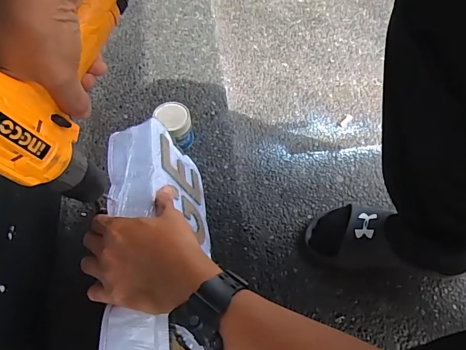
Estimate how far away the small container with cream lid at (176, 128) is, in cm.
70.9
